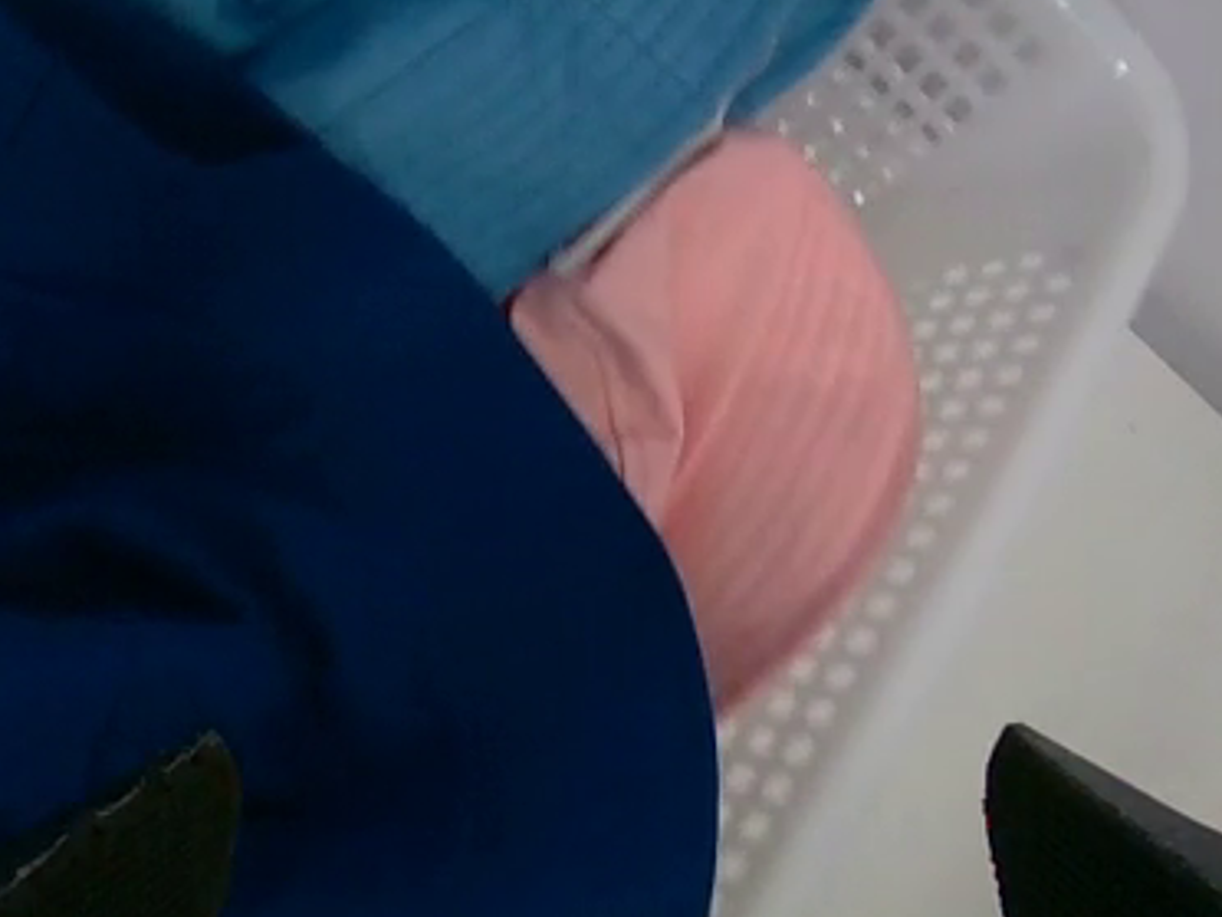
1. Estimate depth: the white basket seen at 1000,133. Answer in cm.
Along the camera's viewing axis, the white basket seen at 1000,133 is 35.5cm out.
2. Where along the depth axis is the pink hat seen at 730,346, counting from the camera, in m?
The estimated depth of the pink hat seen at 730,346 from the camera is 0.315m.
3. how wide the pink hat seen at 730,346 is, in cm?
From the image, the width of the pink hat seen at 730,346 is estimated at 8.5cm.
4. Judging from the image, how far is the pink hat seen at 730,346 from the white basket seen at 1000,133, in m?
Going straight from the pink hat seen at 730,346 to the white basket seen at 1000,133 covers 0.111m.
